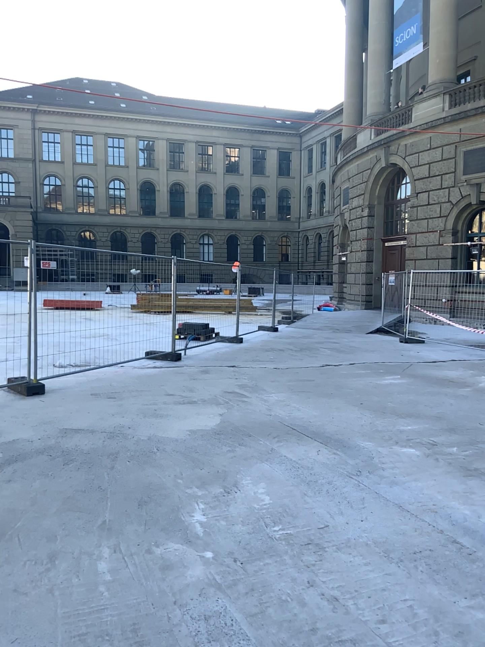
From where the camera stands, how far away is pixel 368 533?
335 centimetres

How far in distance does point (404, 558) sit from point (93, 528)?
1857 mm

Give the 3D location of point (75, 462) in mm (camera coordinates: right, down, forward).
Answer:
(-1345, 1186, 4363)

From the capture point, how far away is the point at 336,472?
14.3 ft

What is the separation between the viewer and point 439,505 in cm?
379

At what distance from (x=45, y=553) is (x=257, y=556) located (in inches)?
46.8

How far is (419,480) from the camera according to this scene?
425 centimetres

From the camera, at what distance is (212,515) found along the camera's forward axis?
11.6ft

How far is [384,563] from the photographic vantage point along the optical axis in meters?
3.00

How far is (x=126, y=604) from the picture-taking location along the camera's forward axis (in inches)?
101

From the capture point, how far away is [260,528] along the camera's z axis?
11.1ft

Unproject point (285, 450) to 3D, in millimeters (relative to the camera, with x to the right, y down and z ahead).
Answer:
(400, 1213, 4887)

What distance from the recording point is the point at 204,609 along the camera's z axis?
2551mm

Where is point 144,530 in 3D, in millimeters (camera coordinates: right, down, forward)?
(-599, 1316, 3301)
